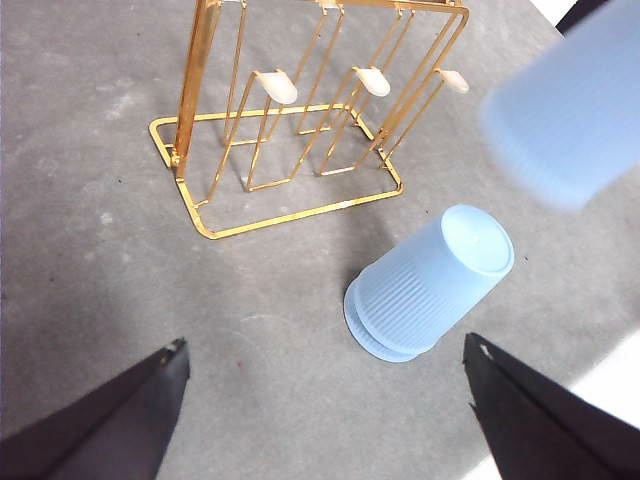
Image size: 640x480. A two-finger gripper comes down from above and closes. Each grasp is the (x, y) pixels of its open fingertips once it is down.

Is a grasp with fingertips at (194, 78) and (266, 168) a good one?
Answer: No

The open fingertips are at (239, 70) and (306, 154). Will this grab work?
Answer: Yes

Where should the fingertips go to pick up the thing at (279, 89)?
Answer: [[220, 122], [300, 104]]

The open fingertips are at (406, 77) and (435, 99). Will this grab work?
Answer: Yes

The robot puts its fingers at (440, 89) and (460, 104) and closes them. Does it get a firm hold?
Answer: No

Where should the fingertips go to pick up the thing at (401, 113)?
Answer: [[410, 80], [431, 94]]

